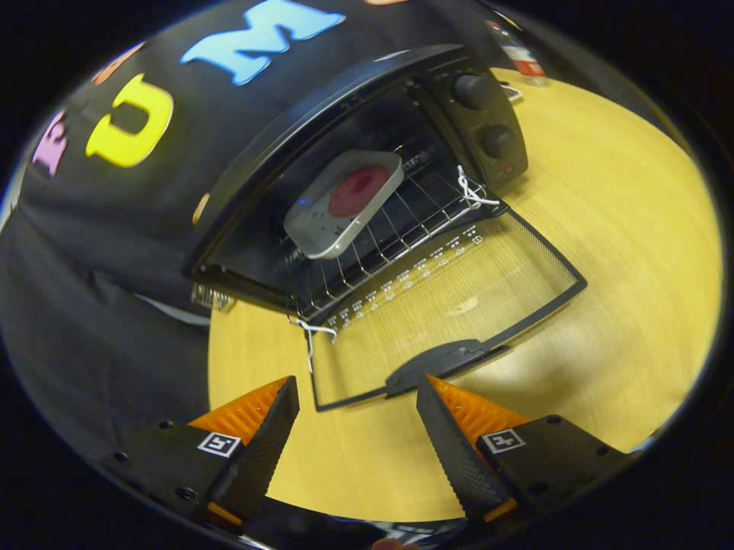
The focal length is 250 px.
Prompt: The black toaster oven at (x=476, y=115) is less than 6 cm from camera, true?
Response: No.

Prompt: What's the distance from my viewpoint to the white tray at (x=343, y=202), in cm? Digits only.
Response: 29.9

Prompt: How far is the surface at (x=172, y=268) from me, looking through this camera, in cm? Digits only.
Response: 63.8

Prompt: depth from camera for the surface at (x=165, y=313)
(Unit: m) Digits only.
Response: 0.581

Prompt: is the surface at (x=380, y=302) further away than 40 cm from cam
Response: No.

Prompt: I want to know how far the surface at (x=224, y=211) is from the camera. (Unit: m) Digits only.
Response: 0.162

